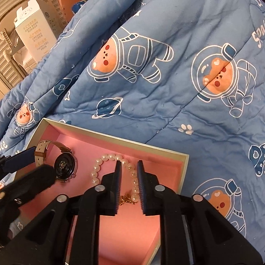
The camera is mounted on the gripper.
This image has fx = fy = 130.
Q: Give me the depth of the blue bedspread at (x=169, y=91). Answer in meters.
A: From the lens, the blue bedspread at (x=169, y=91) is about 0.151 meters away.
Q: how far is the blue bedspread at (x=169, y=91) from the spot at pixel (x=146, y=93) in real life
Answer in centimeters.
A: distance from the spot at pixel (x=146, y=93) to the blue bedspread at (x=169, y=91) is roughly 3.2 centimeters
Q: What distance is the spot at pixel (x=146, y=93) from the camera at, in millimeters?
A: The spot at pixel (x=146, y=93) appears at a camera distance of 164 millimeters.
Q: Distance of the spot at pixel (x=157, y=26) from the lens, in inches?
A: The distance from the camera to the spot at pixel (x=157, y=26) is 3.7 inches.
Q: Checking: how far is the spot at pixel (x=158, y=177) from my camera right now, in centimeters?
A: Along the camera's viewing axis, the spot at pixel (x=158, y=177) is 13.7 centimeters out.
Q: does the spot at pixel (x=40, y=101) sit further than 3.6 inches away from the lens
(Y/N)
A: Y
